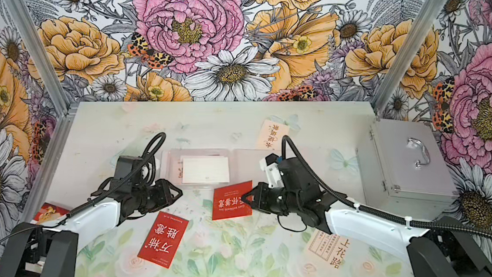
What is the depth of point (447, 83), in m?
0.93
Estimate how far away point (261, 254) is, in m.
0.89
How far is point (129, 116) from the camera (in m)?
1.22
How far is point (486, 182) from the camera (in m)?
0.80
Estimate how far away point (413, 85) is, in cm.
107.7
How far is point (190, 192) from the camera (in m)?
1.00
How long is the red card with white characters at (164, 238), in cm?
13.4
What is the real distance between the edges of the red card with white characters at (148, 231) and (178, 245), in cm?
9.4
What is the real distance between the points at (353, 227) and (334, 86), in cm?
75.8
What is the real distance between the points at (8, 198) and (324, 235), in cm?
89.4
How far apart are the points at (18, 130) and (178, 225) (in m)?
0.56
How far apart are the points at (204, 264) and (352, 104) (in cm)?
82.7
